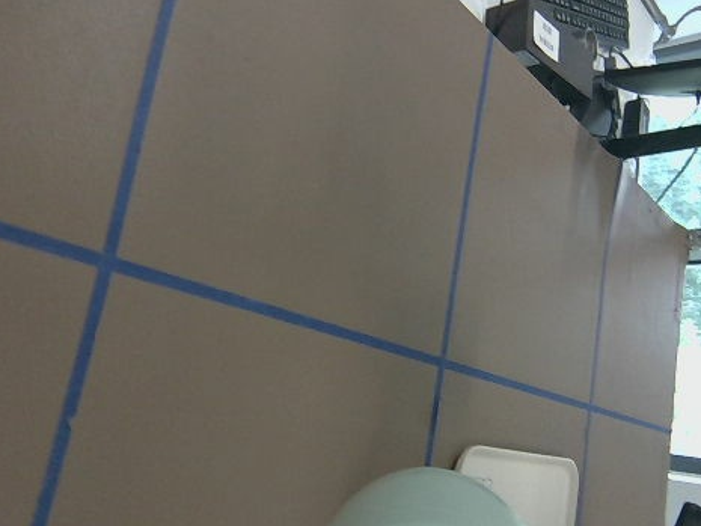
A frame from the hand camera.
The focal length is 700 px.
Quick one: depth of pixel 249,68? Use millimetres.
551
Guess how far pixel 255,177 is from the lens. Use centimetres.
55.2
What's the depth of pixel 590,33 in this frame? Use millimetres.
1224
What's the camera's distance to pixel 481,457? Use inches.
30.7
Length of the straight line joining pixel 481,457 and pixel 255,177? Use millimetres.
429
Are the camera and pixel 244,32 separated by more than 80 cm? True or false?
false
